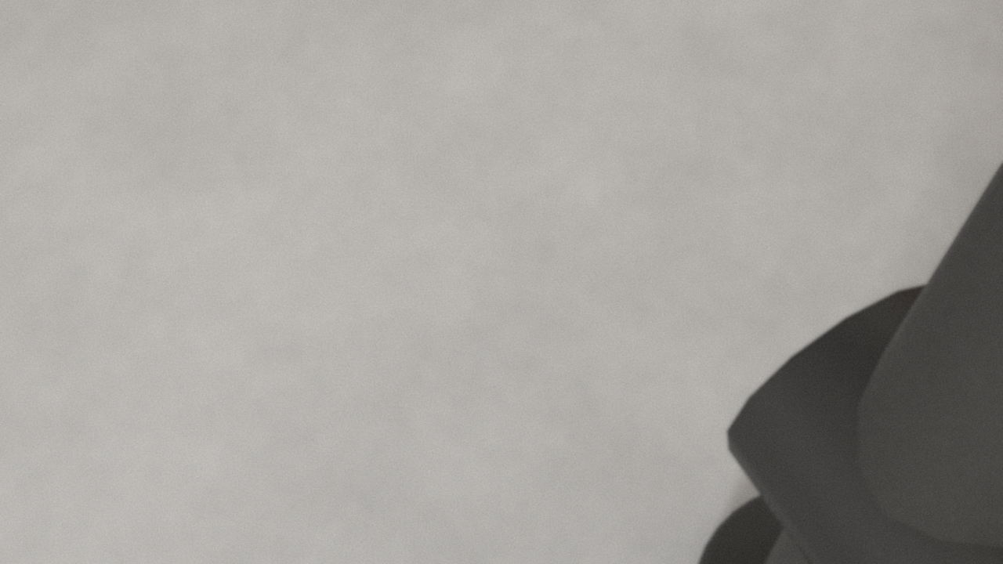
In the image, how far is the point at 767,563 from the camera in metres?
0.439

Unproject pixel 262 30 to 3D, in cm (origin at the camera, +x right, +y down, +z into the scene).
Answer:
(-14.0, -14.6, 68.0)

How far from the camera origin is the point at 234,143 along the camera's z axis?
63.4cm

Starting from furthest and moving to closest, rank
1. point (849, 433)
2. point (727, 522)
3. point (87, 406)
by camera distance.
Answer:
1. point (87, 406)
2. point (727, 522)
3. point (849, 433)

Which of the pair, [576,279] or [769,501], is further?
[576,279]

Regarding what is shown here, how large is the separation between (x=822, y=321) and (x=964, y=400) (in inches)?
12.03

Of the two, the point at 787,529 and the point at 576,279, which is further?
the point at 576,279

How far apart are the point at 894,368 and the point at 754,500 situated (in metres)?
0.198

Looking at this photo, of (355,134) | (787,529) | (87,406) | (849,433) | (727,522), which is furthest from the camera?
(355,134)

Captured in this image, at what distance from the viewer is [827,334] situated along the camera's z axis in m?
0.338

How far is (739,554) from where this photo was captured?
47.2cm

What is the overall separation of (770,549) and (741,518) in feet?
0.055

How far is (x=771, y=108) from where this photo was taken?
64.4 centimetres

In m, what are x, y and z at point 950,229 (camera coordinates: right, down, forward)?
(0.230, -0.027, 0.599)

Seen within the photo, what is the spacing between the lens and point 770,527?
0.478 metres

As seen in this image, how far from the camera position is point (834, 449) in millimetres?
330

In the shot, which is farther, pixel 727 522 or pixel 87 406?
pixel 87 406

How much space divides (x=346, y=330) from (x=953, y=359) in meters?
0.351

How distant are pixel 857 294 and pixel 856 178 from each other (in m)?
0.073

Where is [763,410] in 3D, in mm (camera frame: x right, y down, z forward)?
(78, 38, 346)

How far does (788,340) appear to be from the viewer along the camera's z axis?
56.5 centimetres

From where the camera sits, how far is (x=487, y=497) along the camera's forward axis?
523mm

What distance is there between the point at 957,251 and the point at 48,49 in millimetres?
563
